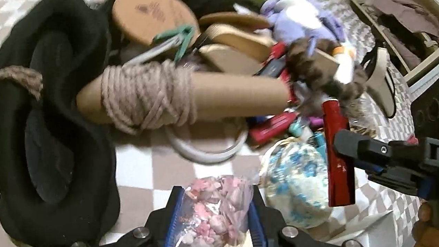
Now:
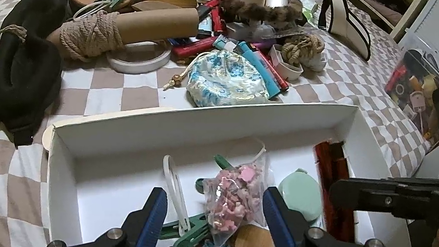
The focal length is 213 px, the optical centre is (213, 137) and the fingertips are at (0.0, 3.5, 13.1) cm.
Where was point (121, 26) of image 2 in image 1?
[202, 101]
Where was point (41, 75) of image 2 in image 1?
[94, 192]
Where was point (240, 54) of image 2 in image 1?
[316, 149]
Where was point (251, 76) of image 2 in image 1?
[323, 178]
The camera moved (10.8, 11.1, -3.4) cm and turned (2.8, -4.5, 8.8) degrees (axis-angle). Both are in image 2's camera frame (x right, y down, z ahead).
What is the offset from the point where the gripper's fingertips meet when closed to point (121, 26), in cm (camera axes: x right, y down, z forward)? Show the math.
Same point in image 1: (202, 101)
Lens distortion: too large to triangulate
Depth by eye ≈ 21.2 cm
Right of the camera ≈ -10.9 cm
Down from the camera ≈ -13.3 cm
From the fingertips = (right, down, depth) - fingertips = (-10.9, -13.3, 21.2) - (0.0, 3.5, 13.1) = (-10.9, -16.8, 8.1) cm
Would closing now pinch that exact spot? no
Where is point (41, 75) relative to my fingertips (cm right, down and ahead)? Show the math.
Same point in image 1: (94, 192)
Lens distortion: too large to triangulate
Depth by eye ≈ 15.3 cm
Right of the camera ≈ -17.0 cm
Down from the camera ≈ -6.2 cm
From the fingertips = (right, down, depth) - fingertips = (-17.0, -6.2, 15.3) - (0.0, 3.5, 13.1) = (-17.0, -9.7, 2.2) cm
Would closing now pinch that exact spot? no
